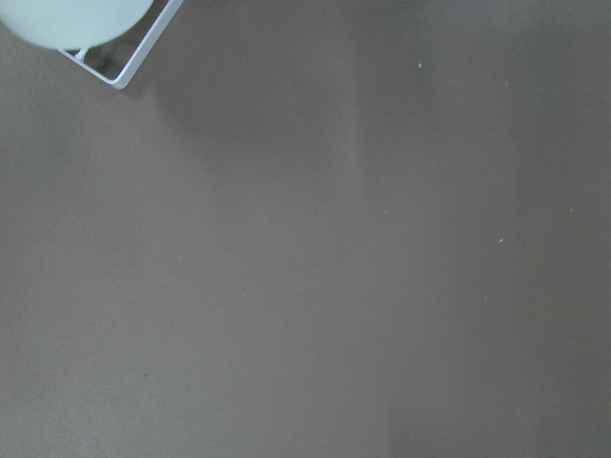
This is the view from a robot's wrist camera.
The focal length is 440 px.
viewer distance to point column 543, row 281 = 31 centimetres.
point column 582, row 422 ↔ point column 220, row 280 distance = 28 centimetres.
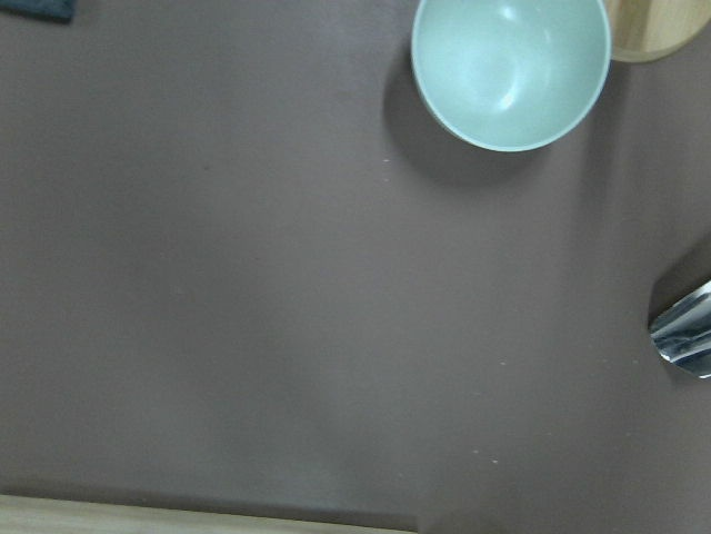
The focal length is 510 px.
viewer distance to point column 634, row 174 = 41 centimetres.
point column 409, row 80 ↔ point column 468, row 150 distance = 7 centimetres.
